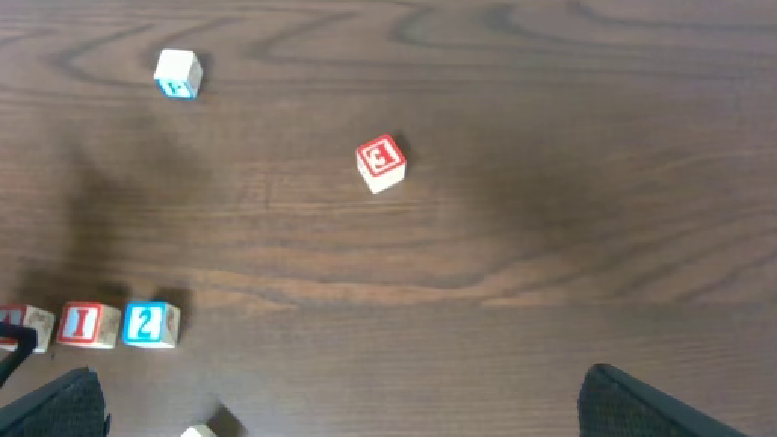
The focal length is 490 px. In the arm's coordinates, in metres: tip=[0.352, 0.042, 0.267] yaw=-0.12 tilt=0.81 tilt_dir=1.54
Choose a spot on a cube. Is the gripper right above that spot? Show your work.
Cube: at (380, 161)
Going straight down, the gripper lands at: (369, 416)
Gap right in the picture ~ 0.013 m
Gap up in the picture ~ 0.186 m
Picture right, in the arm's axes = (cos(yaw), sin(yaw)) = (cos(-0.12), sin(-0.12)) = (0.993, -0.120)
Picture up, in the arm's axes = (-sin(yaw), cos(yaw)) = (0.120, 0.993)
Move = gap right * picture right + gap up * picture up = 0.013 * (0.993, -0.120) + 0.186 * (0.120, 0.993) = (0.035, 0.183) m
New position = tip + move = (0.352, 0.042) + (0.035, 0.183) = (0.387, 0.225) m
Distance to move = sqrt(0.035**2 + 0.183**2) = 0.186 m
Lined up (within 0.02 m)? 0.186 >= 0.02, so no
